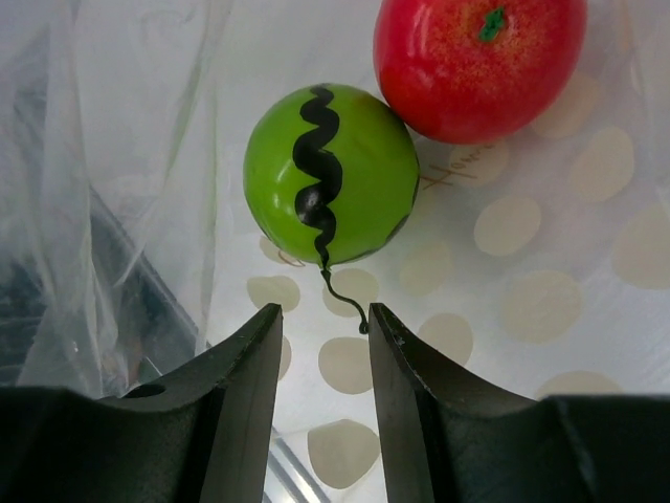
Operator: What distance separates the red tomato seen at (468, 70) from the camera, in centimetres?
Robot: 13.9 centimetres
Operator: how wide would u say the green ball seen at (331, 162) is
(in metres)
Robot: 0.072 metres
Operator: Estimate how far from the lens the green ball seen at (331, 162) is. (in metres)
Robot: 0.151 metres
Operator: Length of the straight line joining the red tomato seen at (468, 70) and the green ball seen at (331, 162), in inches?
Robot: 2.2 inches
